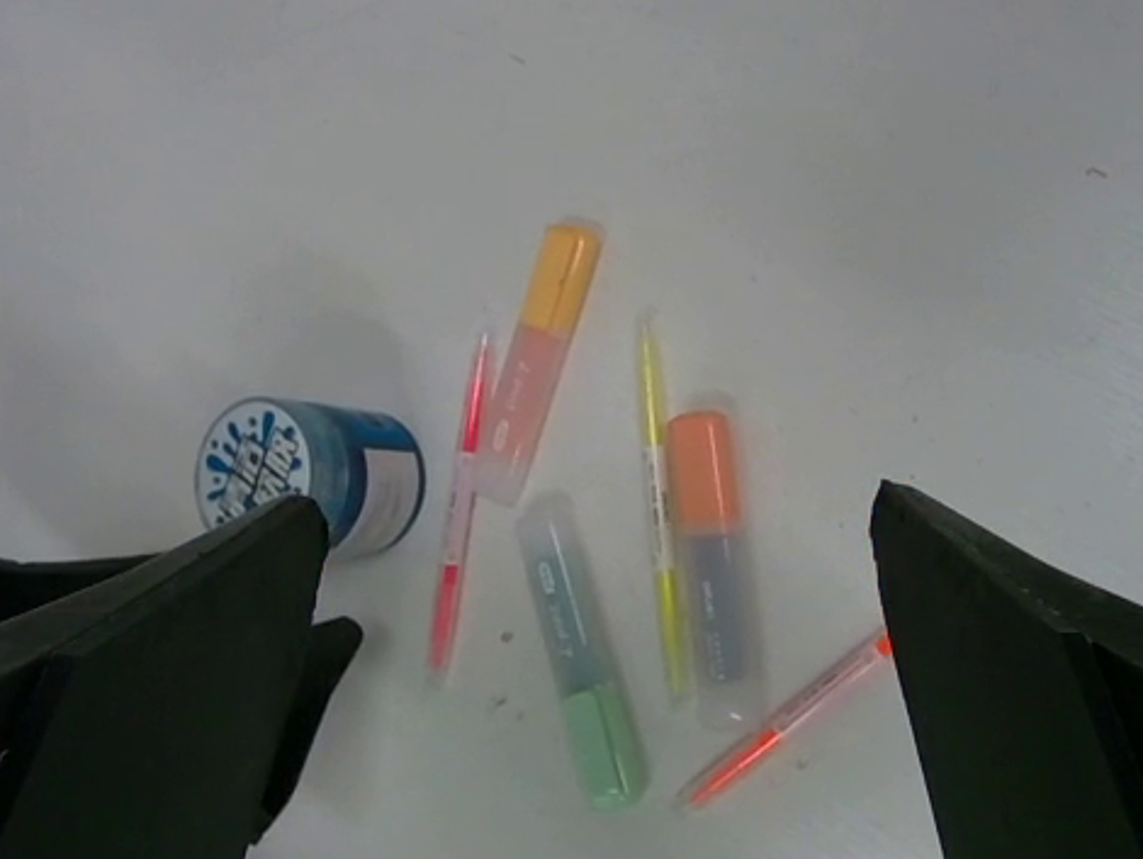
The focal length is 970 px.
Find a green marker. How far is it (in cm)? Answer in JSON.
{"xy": [606, 748], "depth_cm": 36.3}
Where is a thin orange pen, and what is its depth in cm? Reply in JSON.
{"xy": [757, 740], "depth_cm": 35.1}
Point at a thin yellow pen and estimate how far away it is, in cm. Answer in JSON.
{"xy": [650, 363], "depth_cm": 38.5}
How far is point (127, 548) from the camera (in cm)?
49.3
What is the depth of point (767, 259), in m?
0.373
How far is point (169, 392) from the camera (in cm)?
49.2
